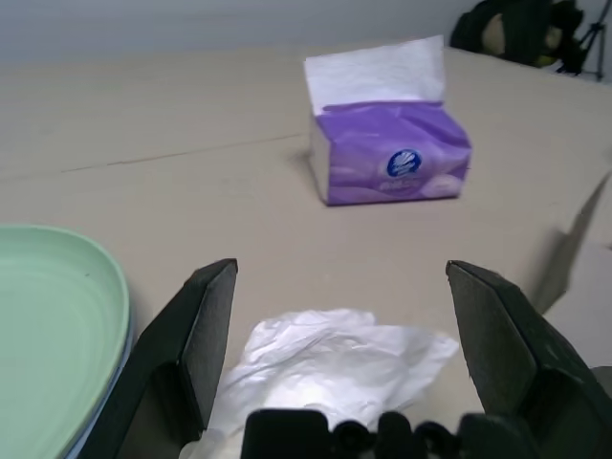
* **camera-nearest of point (502, 189) and point (115, 65):** Point (502, 189).
* **camera depth of point (342, 14):** 141.7 centimeters.
* **relative depth point (120, 72) wrt point (465, 233):** 38.6 centimeters.
* **point (221, 126)/point (342, 270) closer to camera:** Point (342, 270).
